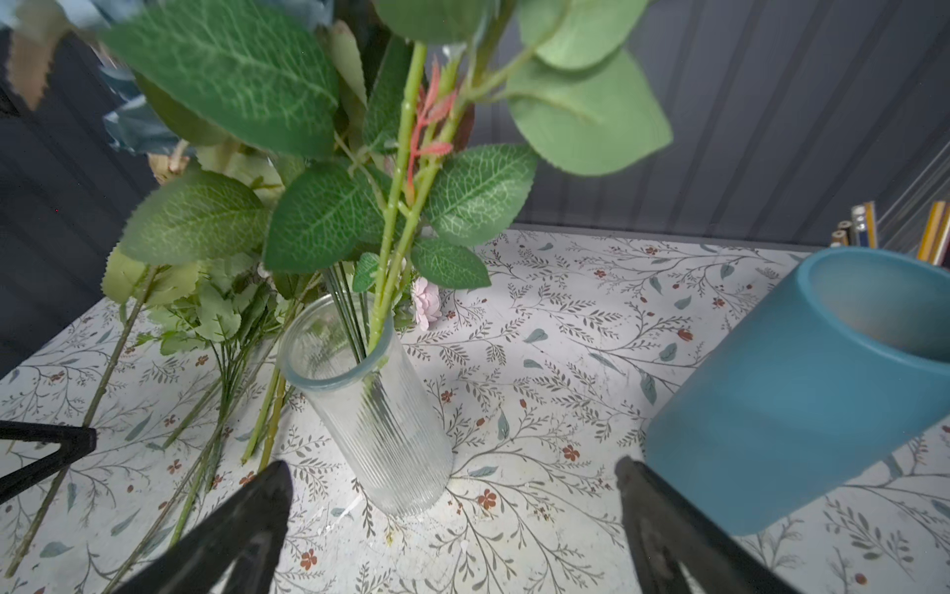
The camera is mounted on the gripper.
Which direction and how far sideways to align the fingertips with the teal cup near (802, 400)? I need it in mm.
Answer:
right 170 mm
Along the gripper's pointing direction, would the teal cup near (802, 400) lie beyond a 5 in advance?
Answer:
no
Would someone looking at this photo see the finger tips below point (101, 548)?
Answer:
no
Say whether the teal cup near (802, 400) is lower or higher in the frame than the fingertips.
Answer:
higher
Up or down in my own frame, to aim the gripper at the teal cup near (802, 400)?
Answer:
down
